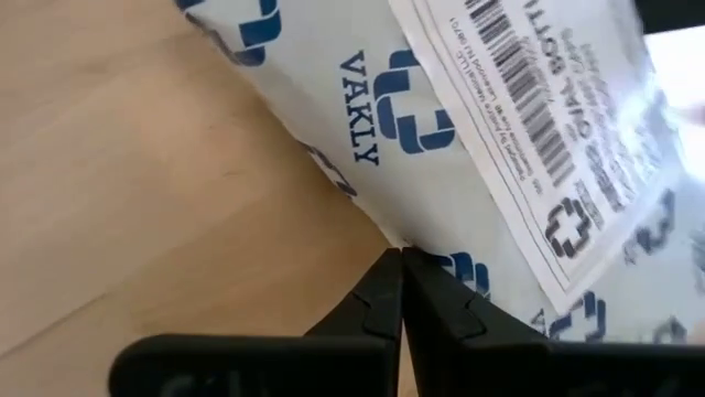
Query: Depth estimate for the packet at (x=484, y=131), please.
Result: 104 mm
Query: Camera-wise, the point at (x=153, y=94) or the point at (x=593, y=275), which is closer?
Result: The point at (x=153, y=94)
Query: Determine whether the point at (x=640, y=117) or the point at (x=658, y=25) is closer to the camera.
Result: The point at (x=640, y=117)
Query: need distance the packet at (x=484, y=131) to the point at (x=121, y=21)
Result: 104 mm
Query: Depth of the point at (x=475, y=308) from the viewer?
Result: 67 mm
